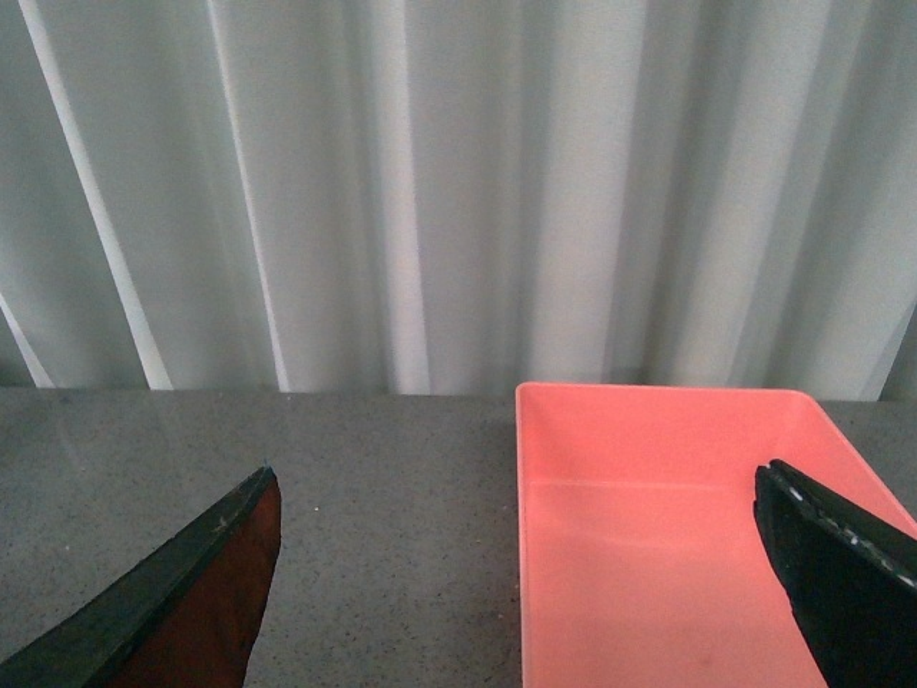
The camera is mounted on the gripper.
What's the left-right and up-down distance between where the gripper is pointing and the pink bin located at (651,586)?
Options: left 135 mm, then up 295 mm | left 135 mm, then down 295 mm | right 135 mm, then up 295 mm | right 135 mm, then down 295 mm
Answer: right 135 mm, then down 295 mm
What's the forward offset of the pink bin from the fingertips along the tool axis?
Options: 72 mm | 121 mm | 203 mm | 43 mm
Answer: 203 mm
